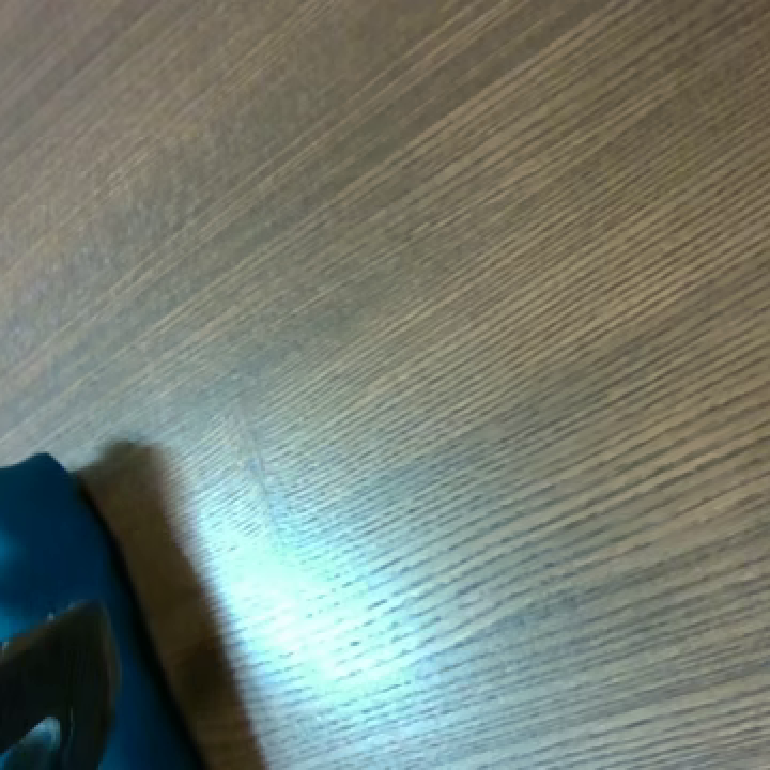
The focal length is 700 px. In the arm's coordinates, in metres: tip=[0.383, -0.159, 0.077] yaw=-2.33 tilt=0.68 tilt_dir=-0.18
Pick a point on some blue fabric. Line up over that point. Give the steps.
Blue fabric: pixel (3, 552)
Going straight down, the gripper lands at: (608, 562)
Error right in the picture ≈ -0.181 m
Error up in the picture ≈ -0.004 m
Picture right, in the arm's axes = (cos(yaw), sin(yaw)) = (cos(-2.33), sin(-2.33)) = (-0.688, -0.725)
Picture up, in the arm's axes = (-sin(yaw), cos(yaw)) = (0.725, -0.688)
Move = error right × picture right + error up × picture up = -0.181 × (-0.688, -0.725) + (-0.004) × (0.725, -0.688) = (0.122, 0.134) m
Target = tip + move = (0.383, -0.159) + (0.122, 0.134) = (0.505, -0.025) m
Length of the move = √(0.122² + 0.134²) = 0.181 m
Already lined up (within 0.02 m)? 0.181 ≥ 0.02, so no
